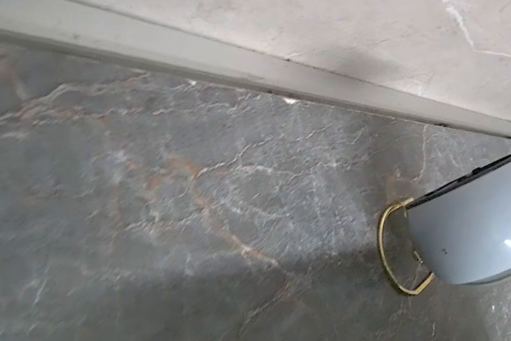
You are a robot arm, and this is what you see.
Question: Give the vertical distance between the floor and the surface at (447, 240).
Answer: Its height is 49 millimeters.

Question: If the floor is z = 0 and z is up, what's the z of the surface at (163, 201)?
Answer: Its height is 0 millimeters.

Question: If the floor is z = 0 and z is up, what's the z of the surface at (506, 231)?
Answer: It's 80 millimeters up.

